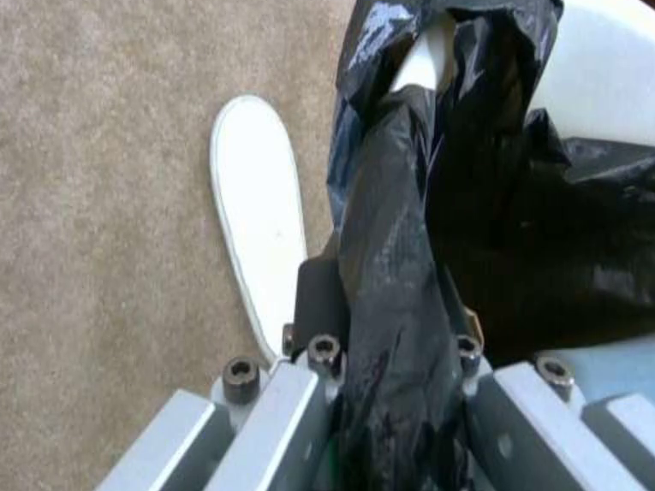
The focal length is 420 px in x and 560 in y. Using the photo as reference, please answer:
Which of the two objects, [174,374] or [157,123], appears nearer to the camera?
[174,374]

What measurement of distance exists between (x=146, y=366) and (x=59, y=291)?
0.098 meters

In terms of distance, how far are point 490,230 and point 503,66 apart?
83mm

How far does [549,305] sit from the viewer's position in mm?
200

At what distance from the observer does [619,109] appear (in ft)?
0.604

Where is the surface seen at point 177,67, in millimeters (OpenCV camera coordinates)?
(-186, -167, 524)

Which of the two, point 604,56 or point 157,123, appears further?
point 157,123

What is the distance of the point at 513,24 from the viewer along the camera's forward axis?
0.115 meters

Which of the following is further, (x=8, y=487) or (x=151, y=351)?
(x=151, y=351)

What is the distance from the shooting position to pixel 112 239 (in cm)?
43.6

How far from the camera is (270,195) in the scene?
19.65 inches

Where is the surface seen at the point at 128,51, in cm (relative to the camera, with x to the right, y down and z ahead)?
(-23.7, -17.3, 50.0)

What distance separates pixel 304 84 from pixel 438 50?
0.520m

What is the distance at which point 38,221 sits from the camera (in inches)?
16.10

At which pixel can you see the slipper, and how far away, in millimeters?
[259, 212], 489 millimeters

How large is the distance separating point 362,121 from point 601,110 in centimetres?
13.7

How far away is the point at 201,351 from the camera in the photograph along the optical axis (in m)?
0.446

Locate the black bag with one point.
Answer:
(397, 305)

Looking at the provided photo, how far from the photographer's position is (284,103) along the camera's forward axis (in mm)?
584
